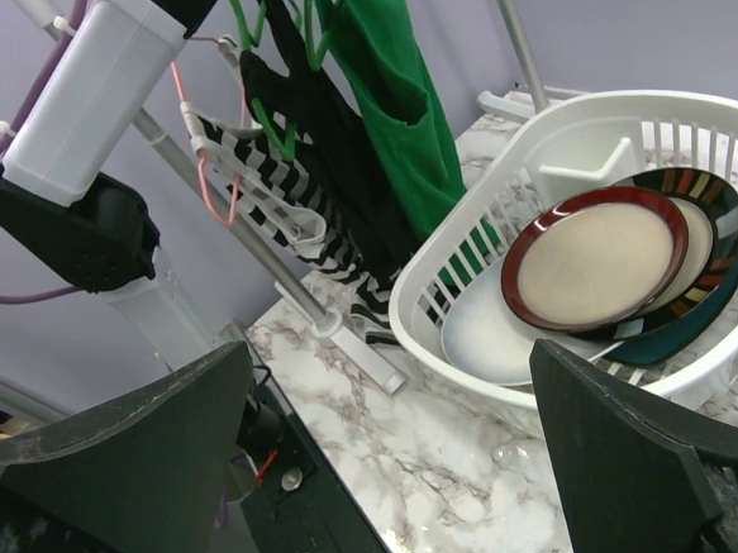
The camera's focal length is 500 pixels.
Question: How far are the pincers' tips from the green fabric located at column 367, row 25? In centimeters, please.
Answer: The gap is 43.6 centimeters.

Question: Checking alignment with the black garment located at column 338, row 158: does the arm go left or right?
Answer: The answer is left.

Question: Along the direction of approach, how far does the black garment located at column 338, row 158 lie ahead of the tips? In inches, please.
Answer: It's 15.4 inches.

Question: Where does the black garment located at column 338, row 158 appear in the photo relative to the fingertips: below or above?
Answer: The black garment located at column 338, row 158 appears above the fingertips in the photo.

